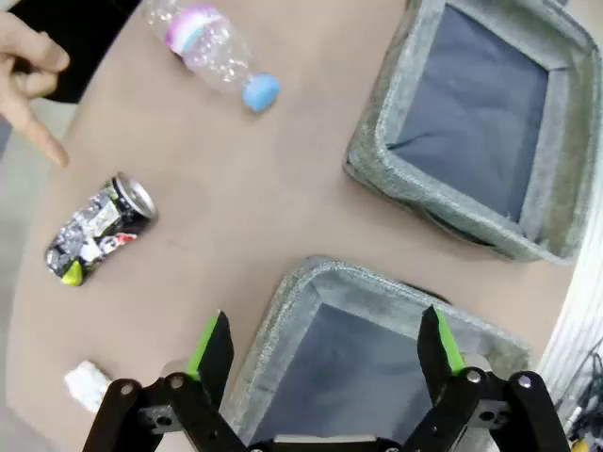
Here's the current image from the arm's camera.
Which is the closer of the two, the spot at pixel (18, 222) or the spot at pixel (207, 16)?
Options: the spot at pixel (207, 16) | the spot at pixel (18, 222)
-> the spot at pixel (207, 16)
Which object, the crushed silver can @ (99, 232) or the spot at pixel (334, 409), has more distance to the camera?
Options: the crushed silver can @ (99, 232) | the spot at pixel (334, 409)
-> the spot at pixel (334, 409)
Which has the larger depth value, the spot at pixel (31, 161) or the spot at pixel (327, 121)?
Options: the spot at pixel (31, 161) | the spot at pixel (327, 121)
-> the spot at pixel (31, 161)
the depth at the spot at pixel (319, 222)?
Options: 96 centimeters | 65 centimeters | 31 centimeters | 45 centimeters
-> 31 centimeters
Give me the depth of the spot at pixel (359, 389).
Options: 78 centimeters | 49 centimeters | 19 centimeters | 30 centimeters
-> 30 centimeters
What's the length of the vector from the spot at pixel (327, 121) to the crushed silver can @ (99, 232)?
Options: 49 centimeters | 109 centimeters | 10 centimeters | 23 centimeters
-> 23 centimeters
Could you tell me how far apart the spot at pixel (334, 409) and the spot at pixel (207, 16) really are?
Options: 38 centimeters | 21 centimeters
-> 38 centimeters
